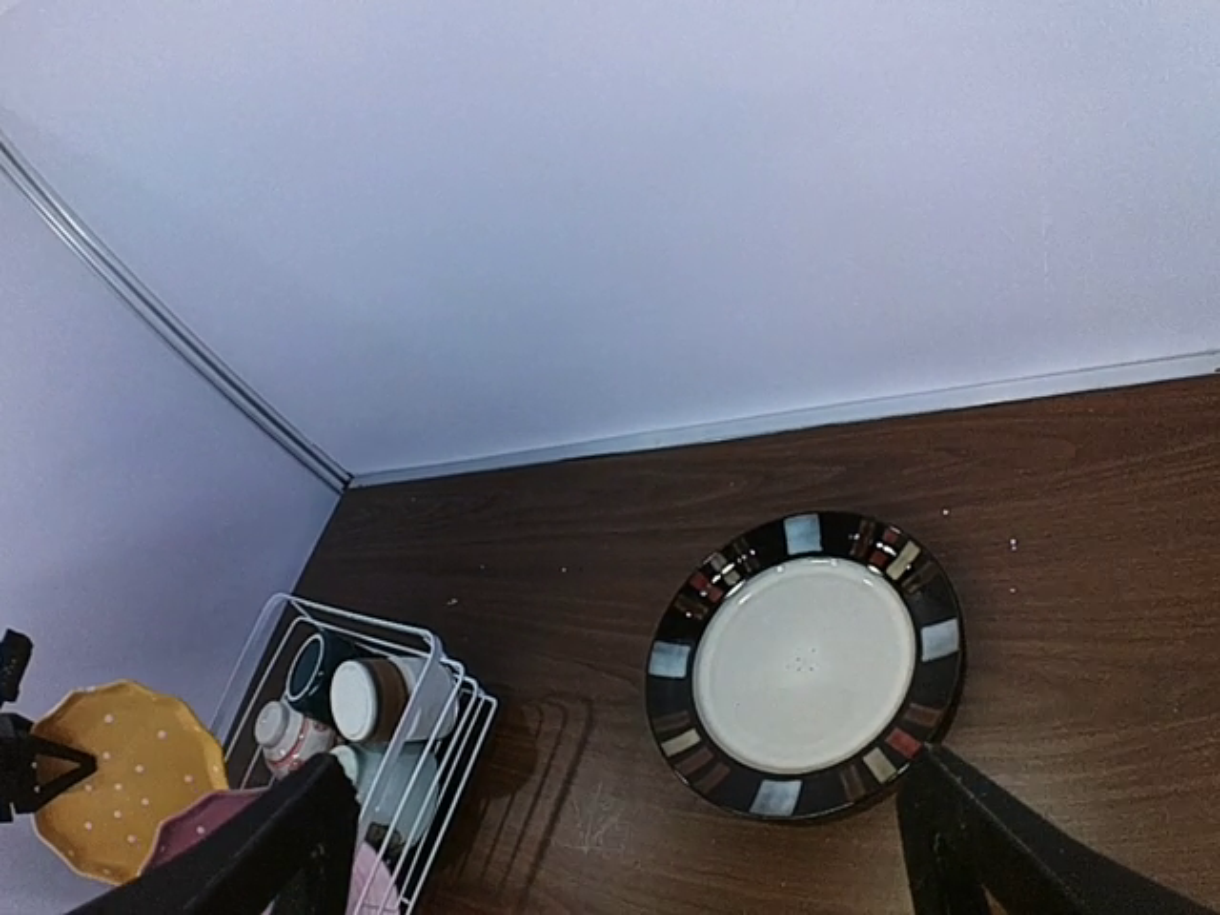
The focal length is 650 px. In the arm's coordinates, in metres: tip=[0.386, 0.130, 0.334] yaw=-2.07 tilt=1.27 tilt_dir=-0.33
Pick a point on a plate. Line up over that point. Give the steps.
Plate: at (807, 658)
Spot straight below the gripper: (904, 900)
Error right in the image ≈ -0.031 m
Error up in the image ≈ 0.173 m
Image right, in the arm's axes = (cos(yaw), sin(yaw)) = (cos(-2.07), sin(-2.07)) = (-0.479, -0.878)
Image up, in the arm's axes = (-sin(yaw), cos(yaw)) = (0.878, -0.479)
Move = error right * image right + error up * image up = -0.031 * (-0.479, -0.878) + 0.173 * (0.878, -0.479) = (0.167, -0.056) m
Goal = tip + move = (0.386, 0.130) + (0.167, -0.056) = (0.553, 0.074) m
Distance to move = sqrt(0.167^2 + (-0.056)^2) = 0.176 m
Already lined up (within 0.02 m)? 0.176 >= 0.02, so no
